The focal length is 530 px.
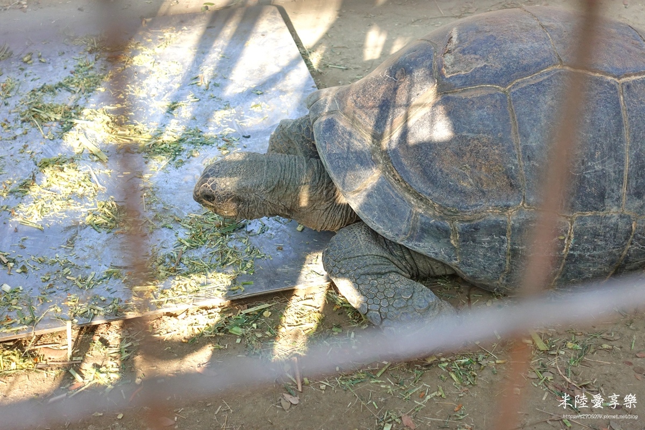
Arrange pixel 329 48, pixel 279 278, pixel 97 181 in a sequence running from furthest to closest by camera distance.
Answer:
pixel 329 48
pixel 97 181
pixel 279 278

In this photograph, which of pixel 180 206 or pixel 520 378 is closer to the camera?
pixel 520 378

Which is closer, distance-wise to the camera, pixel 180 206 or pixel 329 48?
pixel 180 206

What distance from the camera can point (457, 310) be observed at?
395cm

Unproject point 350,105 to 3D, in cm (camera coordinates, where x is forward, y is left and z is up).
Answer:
(416, -22, 85)

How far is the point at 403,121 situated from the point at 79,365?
284 cm

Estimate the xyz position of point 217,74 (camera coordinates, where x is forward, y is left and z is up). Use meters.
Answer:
(6.39, 1.25, 1.69)

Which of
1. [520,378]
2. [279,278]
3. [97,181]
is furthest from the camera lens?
[97,181]

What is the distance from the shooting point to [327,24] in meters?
7.93

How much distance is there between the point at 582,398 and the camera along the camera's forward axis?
336 centimetres

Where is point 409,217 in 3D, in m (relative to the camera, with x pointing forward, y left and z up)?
(3.68, -0.60, -0.02)

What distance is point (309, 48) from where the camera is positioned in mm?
7363

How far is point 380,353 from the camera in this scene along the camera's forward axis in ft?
12.2

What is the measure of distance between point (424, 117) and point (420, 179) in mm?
441

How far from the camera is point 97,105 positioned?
5.91m

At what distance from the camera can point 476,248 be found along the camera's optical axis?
364 cm

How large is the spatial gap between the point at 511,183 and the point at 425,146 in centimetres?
61

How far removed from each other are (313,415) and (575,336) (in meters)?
1.94

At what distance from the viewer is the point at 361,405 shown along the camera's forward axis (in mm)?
3400

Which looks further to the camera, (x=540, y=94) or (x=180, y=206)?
(x=180, y=206)

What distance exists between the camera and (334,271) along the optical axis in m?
3.92

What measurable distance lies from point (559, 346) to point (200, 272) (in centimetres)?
272

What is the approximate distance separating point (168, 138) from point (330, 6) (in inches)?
164
